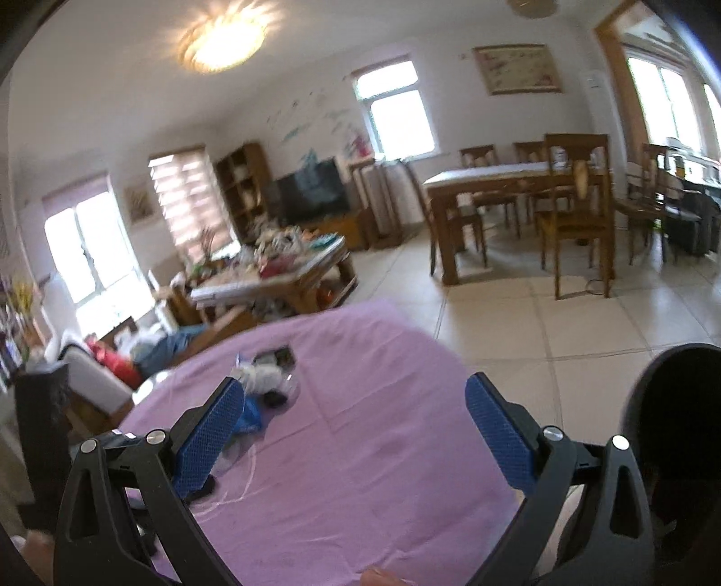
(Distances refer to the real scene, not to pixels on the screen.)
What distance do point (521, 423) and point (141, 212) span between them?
3.97 meters

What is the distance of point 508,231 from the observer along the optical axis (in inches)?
98.04

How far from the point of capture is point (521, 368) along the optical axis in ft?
3.41

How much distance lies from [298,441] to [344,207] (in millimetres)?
3309

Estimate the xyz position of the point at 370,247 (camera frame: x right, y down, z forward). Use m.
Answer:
(0.175, -0.637, 3.251)

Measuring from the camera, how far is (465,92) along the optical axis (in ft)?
7.35

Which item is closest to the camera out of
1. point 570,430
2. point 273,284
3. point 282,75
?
point 570,430

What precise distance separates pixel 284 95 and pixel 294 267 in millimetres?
2948

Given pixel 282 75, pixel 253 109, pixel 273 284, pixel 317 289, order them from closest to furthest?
pixel 273 284 → pixel 317 289 → pixel 282 75 → pixel 253 109

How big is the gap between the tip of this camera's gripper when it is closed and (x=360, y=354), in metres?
0.22

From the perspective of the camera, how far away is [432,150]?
2793 millimetres

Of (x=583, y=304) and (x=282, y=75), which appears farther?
(x=282, y=75)

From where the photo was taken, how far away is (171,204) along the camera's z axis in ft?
9.98

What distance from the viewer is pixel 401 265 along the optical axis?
2537mm

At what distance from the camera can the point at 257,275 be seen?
1997 millimetres

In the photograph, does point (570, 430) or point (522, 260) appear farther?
point (522, 260)

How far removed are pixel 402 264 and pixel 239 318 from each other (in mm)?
1735

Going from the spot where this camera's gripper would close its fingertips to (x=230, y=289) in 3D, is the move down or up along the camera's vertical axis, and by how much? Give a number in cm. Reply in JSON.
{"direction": "up", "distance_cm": 13.0}

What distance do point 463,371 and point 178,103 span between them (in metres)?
3.90

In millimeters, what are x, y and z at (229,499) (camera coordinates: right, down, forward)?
(-116, 182, 188)

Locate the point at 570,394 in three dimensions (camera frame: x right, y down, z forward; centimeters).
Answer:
(85.2, 36.8, 80.6)

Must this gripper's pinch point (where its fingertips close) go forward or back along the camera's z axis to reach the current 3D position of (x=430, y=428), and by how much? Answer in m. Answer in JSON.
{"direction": "forward", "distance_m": 0.084}

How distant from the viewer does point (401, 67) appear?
237.7cm

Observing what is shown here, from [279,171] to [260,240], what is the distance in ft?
6.00

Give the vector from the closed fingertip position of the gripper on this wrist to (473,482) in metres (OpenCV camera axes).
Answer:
(0.083, 0.092, 0.024)

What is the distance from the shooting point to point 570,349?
997 mm
